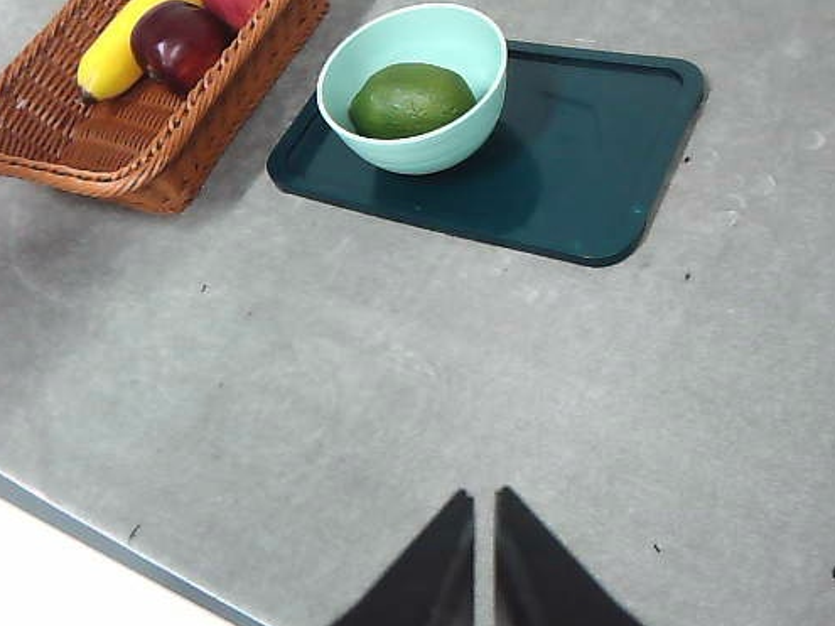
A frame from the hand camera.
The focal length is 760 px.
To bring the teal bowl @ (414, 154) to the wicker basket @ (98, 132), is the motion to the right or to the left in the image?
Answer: left
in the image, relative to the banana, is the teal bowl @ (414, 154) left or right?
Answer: right
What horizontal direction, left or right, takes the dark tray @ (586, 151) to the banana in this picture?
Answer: left
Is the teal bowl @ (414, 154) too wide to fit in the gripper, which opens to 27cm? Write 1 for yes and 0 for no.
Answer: 0
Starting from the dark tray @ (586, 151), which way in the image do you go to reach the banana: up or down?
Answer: up
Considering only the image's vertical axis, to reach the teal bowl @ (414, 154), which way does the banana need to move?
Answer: down
